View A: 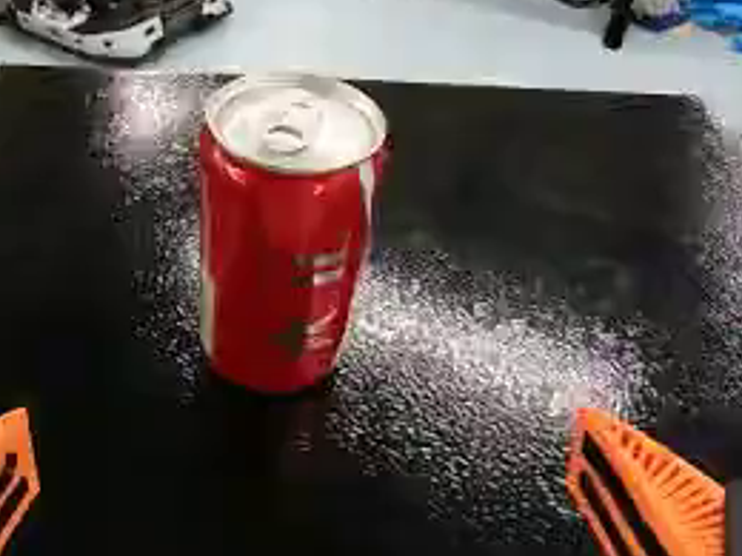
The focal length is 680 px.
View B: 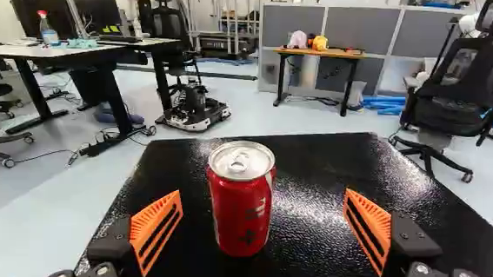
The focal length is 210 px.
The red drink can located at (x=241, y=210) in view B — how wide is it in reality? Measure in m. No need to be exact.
0.05

